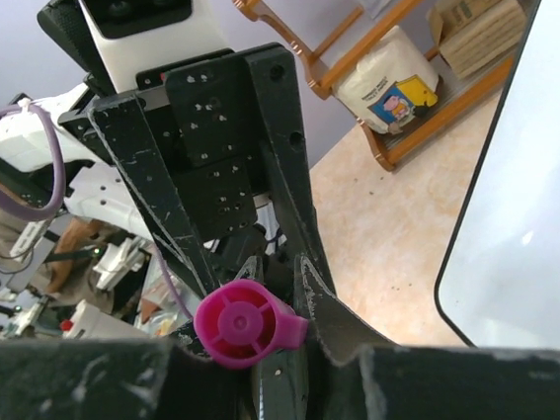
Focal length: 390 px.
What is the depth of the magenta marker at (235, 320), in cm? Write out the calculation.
Physical size ~ 1.7 cm
Edges: (206, 298), (274, 350)
Size in the image = sqrt((274 - 206)**2 + (350 - 298)**2) = 86 px
Depth = focal length * physical size / size in the image = 390 * 1.7 / 86 = 7.7 cm
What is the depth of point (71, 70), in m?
0.70
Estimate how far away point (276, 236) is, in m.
0.67
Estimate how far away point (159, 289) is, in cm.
93.7
